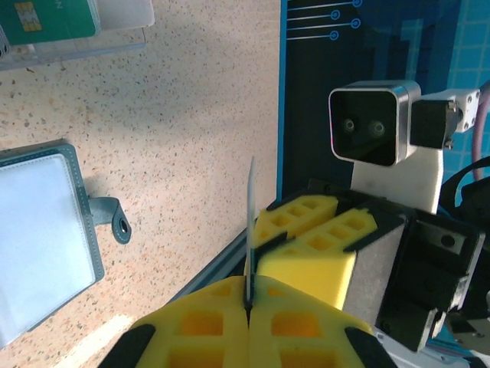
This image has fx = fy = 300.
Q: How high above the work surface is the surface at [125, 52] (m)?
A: The surface at [125, 52] is 0.00 m above the work surface.
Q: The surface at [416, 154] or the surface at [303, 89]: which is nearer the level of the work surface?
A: The one that's lower is the surface at [303, 89].
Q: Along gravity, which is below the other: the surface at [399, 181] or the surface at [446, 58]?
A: The one that's lower is the surface at [399, 181].
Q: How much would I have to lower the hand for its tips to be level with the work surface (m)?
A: To bring its tips level with the work surface, the hand must descend 0.15 m.
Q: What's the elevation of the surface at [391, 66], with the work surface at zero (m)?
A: Measured up from the work surface, the surface at [391, 66] is at 0.20 m.
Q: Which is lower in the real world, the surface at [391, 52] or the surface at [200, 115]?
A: Of the surface at [391, 52] and the surface at [200, 115], the surface at [200, 115] is lower.
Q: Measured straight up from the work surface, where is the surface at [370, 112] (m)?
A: Relative to the work surface, the height of the surface at [370, 112] is 0.18 m.
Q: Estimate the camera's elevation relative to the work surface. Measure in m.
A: The lens's height over the work surface is 0.18 m.
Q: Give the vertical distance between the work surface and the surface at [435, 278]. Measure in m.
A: Measured up from the work surface, the surface at [435, 278] is at 0.22 m.
